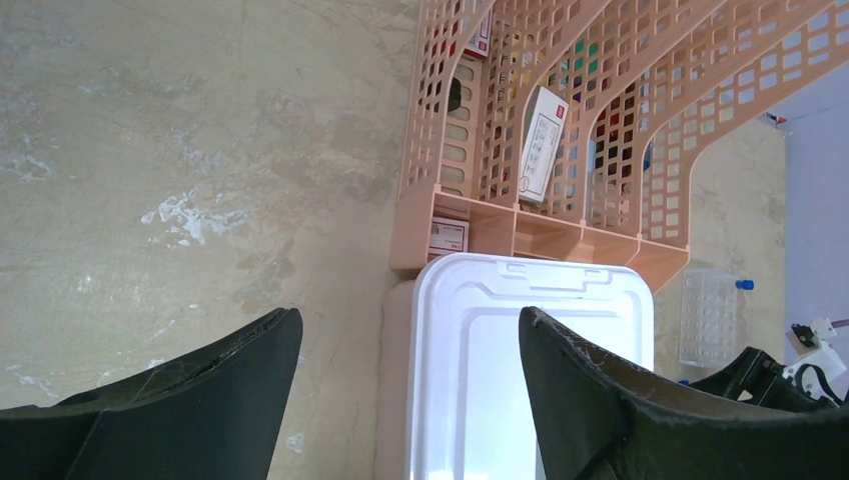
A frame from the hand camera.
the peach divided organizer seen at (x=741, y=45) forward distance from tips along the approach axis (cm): 31
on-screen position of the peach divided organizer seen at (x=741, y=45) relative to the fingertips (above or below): above
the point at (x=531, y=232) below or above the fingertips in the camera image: above
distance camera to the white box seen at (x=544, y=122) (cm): 44
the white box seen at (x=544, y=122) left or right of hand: right
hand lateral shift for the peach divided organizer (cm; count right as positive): 29
